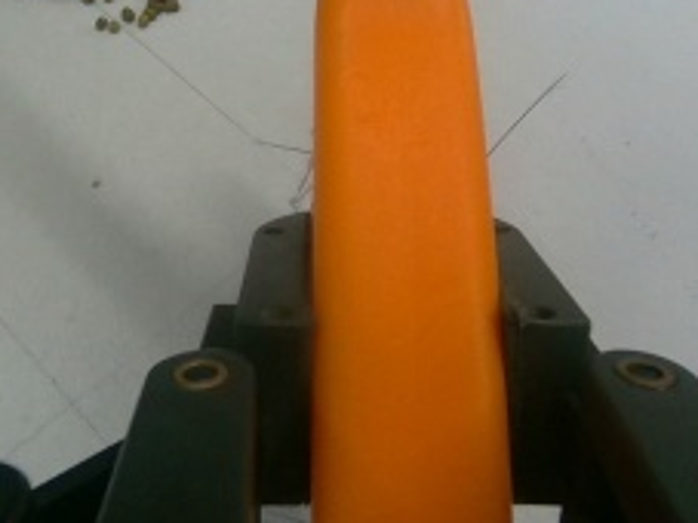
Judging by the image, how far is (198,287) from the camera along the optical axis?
0.188 meters

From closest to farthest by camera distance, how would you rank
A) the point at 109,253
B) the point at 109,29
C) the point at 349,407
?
1. the point at 349,407
2. the point at 109,253
3. the point at 109,29

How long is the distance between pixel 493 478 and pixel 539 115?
0.615 feet

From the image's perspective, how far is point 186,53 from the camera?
22.8cm

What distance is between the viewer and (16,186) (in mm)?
193

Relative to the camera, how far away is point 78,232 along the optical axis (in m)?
0.189

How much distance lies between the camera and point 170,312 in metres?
0.183

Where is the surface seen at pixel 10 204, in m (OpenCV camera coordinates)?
(-0.099, -0.017, 0.190)

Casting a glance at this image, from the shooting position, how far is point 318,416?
0.257ft

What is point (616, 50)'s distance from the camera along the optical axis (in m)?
0.261

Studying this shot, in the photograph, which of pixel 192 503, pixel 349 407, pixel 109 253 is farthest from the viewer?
pixel 109 253

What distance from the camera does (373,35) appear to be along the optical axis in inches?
3.64

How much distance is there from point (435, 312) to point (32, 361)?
0.130m

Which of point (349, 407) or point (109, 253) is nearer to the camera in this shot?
point (349, 407)

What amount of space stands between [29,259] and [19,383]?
0.117ft

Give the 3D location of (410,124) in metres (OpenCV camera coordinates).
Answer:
(0.008, -0.018, 0.089)

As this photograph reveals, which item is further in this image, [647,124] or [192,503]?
[647,124]

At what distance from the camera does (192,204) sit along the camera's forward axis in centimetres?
20.0

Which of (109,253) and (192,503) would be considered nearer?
(192,503)

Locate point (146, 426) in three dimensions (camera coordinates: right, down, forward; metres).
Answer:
(-0.019, 0.015, 0.063)

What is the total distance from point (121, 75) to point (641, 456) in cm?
20.5

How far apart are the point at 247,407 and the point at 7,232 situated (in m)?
0.149

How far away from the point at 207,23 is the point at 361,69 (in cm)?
16.6
